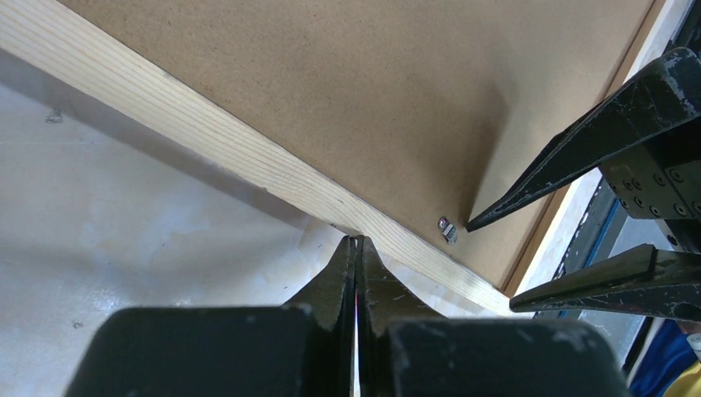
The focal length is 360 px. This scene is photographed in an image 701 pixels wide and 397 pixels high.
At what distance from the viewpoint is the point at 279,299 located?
0.516 feet

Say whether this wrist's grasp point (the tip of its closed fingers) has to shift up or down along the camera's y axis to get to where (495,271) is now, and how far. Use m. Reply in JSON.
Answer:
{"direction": "down", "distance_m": 0.033}

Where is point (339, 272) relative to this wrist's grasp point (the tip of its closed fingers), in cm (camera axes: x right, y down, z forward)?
(-0.5, 0.2, -4.6)

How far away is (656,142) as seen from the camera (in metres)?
0.145

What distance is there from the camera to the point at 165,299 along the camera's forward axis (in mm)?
126

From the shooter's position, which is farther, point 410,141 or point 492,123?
point 492,123

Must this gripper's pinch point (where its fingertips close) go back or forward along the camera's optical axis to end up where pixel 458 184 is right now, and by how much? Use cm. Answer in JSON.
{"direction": "forward", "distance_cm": 4.9}

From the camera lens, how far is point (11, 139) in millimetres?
91

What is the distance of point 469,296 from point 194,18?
201 millimetres

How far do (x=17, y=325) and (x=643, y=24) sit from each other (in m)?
0.431

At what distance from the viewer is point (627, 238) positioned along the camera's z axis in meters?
0.463

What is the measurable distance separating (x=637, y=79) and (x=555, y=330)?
0.127m

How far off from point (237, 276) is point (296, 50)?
0.088 metres

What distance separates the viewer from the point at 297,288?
6.35 inches

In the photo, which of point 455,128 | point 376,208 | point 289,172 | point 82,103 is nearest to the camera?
point 82,103

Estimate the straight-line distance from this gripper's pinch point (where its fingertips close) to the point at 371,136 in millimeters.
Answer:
47

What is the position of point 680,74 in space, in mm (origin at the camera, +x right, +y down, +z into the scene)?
(101, -39, 110)

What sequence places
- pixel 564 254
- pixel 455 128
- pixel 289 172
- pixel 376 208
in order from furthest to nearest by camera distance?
pixel 564 254
pixel 455 128
pixel 376 208
pixel 289 172

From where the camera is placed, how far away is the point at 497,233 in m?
0.240

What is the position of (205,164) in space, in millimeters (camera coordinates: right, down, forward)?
(-52, -12, 122)

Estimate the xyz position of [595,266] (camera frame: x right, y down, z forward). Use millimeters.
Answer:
(123, 35, 182)

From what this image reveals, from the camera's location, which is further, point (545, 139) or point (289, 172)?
point (545, 139)

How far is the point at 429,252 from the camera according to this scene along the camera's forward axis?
0.184m

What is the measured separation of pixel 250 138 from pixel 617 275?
16.8cm

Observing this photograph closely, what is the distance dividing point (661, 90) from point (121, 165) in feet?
0.560

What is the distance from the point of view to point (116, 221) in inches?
4.33

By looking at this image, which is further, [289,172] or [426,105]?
[426,105]
